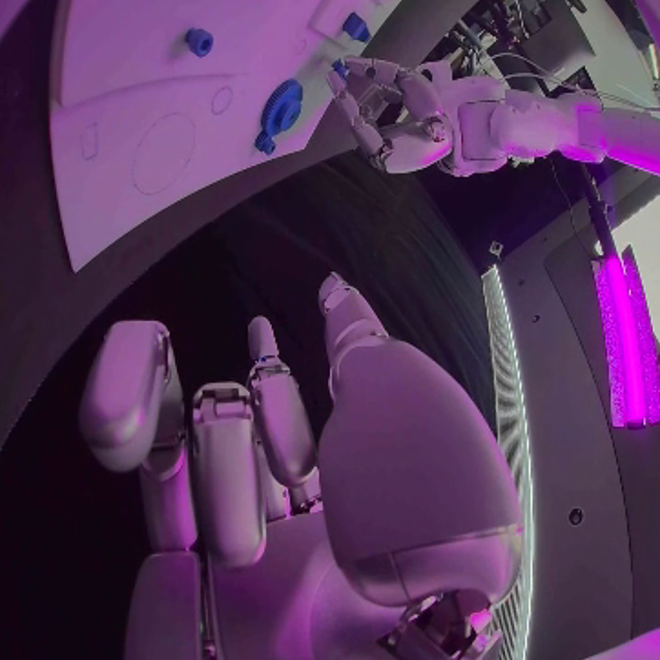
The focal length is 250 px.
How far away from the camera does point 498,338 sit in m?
2.221

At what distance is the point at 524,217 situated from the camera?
2361 millimetres

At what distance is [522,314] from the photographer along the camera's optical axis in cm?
209.4

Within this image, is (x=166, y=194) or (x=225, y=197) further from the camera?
(x=225, y=197)

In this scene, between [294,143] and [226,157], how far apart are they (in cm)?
17.2

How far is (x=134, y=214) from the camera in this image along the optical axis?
0.555 feet

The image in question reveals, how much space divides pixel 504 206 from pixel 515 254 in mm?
514

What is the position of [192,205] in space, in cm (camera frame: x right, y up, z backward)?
(-17.5, 13.3, -27.6)

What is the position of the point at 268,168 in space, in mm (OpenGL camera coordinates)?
(-106, 230, -397)

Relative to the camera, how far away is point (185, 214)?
0.274 m

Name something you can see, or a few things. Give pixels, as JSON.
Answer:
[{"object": "board", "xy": [155, 41]}]

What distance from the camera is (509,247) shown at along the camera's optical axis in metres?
2.607

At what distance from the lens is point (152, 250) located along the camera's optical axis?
0.800 feet

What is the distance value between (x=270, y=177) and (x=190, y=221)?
0.633ft

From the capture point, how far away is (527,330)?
194.9 centimetres

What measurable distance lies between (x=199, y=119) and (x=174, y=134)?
0.087ft

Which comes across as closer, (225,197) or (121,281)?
(121,281)
